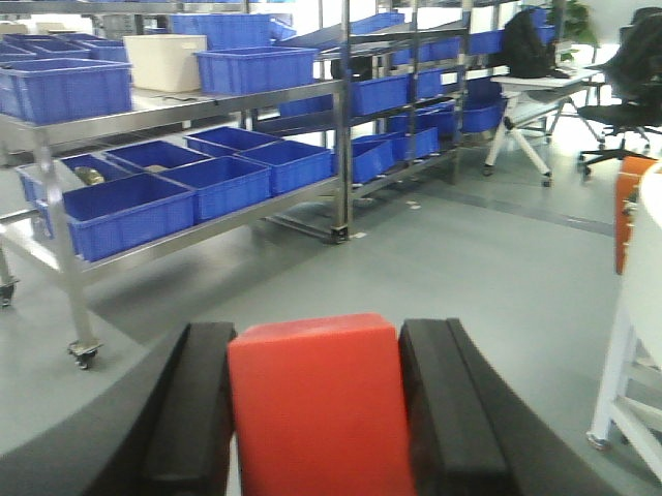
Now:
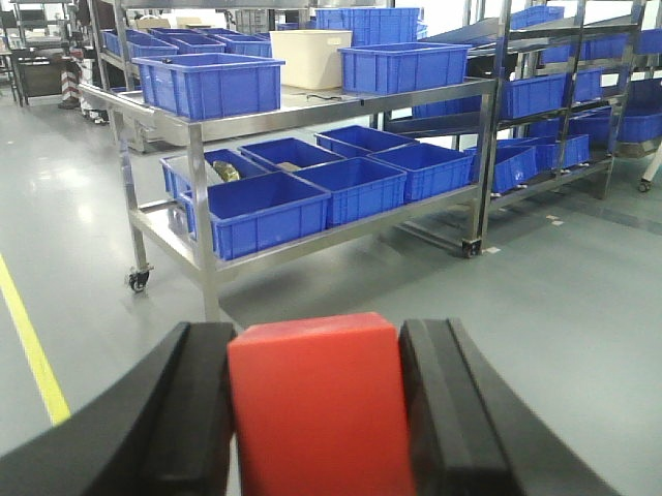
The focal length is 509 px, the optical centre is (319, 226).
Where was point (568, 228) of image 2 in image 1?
[425, 211]
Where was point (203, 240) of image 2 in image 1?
[61, 243]
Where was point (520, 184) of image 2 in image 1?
[379, 174]
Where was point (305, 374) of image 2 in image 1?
moved
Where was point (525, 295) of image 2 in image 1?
[385, 270]
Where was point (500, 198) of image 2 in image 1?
[361, 188]
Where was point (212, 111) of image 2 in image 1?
[58, 114]
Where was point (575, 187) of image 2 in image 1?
[430, 175]
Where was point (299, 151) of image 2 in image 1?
[167, 153]
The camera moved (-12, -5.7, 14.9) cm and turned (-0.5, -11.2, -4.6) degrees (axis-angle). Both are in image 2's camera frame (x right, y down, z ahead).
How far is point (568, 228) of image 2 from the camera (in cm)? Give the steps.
In image 1: (425, 211)
Lens distortion: small
Without the rotation = (425, 211) rotated by (0.5, 11.2, 4.6) degrees = (536, 219)
Parallax in x = 536 - 568 = -32 px
Pixels from centre = 536 - 319 = 217 px
Depth = (focal length × move right - pixels from centre × move ahead) / parallax = (509 × (-12) - 217 × 14.9) / (-32) = (-6108 - 3233.3) / (-32) = -9341.3 / (-32) = 291.9 cm
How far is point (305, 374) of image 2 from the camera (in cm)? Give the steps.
In image 1: it moved, so can't triangulate
Estimated depth ≈ 9.2 cm
